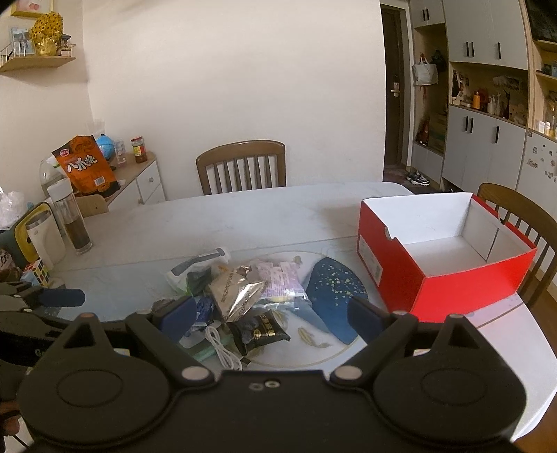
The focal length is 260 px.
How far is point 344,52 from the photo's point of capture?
1062 mm

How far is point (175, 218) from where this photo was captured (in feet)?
2.201

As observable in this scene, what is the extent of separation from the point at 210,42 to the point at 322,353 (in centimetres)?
136.1

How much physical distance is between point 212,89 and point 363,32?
86.7 centimetres

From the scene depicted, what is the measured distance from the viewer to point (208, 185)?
50.11 inches

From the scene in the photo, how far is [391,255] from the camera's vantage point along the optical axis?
1.111 feet

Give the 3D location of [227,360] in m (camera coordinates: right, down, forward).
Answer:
(-0.059, 0.156, 0.306)

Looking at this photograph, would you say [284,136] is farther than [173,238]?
Yes

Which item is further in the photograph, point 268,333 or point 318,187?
point 318,187

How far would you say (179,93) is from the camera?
1114 mm

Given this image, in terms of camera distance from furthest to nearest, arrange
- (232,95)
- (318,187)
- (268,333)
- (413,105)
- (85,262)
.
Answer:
1. (413,105)
2. (232,95)
3. (318,187)
4. (85,262)
5. (268,333)

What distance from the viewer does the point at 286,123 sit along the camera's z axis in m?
1.261

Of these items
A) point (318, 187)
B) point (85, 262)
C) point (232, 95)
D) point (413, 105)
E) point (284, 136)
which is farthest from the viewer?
point (413, 105)

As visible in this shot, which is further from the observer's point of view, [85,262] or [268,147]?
[268,147]

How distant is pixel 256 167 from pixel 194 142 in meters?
0.361

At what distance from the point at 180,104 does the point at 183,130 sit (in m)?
0.142

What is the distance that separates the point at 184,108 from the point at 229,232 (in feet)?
3.097

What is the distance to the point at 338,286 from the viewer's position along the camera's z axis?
1.364 ft

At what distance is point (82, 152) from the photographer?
2.160ft

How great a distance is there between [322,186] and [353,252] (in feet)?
1.075

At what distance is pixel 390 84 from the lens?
2.508m

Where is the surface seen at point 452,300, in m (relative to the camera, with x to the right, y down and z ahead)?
(0.245, 0.084, 0.286)

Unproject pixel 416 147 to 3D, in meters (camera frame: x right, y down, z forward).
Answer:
(1.746, -1.112, 2.688)
